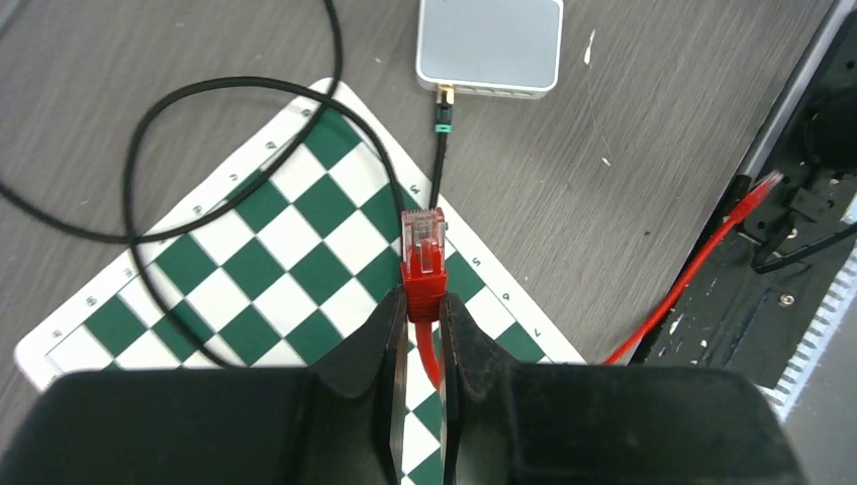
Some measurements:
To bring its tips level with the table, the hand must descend 7.6 inches.
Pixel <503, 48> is 0.9 inches above the table.
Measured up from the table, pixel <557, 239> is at 0.0 inches.
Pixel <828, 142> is 1.2 inches above the table.
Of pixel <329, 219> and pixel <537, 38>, pixel <329, 219> is lower.
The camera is 13.5 inches above the table.
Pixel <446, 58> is 0.9 inches above the table.
